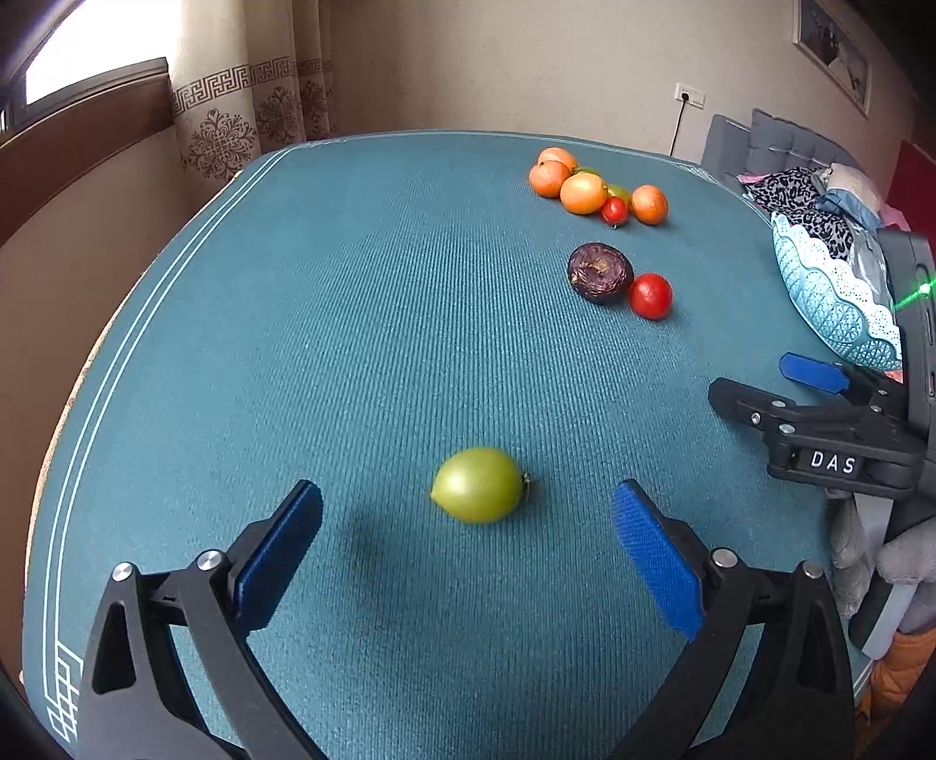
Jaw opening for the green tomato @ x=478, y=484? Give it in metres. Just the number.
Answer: 0.029
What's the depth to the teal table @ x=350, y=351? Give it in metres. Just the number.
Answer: 0.173
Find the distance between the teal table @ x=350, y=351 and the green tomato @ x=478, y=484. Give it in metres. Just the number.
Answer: 0.098
